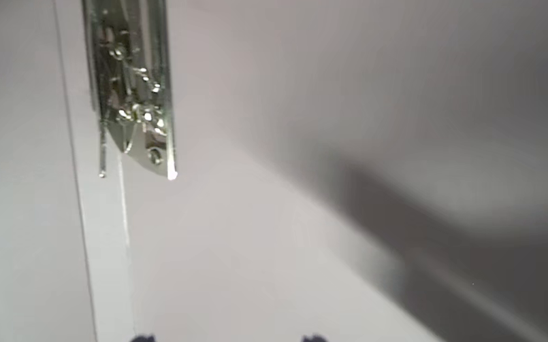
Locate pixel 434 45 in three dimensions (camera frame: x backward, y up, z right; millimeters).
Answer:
(-80, 21, 27)

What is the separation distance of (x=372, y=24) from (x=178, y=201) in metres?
0.089

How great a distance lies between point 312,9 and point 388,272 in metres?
0.059

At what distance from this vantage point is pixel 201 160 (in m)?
0.135

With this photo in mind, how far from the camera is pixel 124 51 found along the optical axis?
135 millimetres

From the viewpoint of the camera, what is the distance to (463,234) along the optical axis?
0.319 feet

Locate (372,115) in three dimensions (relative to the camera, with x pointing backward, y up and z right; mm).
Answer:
(-95, 11, 19)

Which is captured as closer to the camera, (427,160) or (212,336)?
(427,160)

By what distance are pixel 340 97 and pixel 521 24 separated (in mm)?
36

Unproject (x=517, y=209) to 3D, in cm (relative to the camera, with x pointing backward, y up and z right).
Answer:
(-8.8, -0.5, 4.3)

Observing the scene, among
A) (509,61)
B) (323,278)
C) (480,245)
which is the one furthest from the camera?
(323,278)

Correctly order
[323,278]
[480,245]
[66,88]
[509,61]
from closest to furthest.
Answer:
1. [509,61]
2. [480,245]
3. [323,278]
4. [66,88]

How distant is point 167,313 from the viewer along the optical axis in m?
0.181

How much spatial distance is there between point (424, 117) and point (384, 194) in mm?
21

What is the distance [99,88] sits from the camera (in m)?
0.148

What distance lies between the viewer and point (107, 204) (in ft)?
0.566

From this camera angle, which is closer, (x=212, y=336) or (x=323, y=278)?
(x=323, y=278)

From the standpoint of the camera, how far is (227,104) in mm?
119

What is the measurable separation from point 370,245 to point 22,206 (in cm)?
13.2

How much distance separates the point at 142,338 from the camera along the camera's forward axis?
0.308 feet

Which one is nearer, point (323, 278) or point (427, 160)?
point (427, 160)

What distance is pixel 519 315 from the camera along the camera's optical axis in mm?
97

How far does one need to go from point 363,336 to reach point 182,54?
0.272 feet
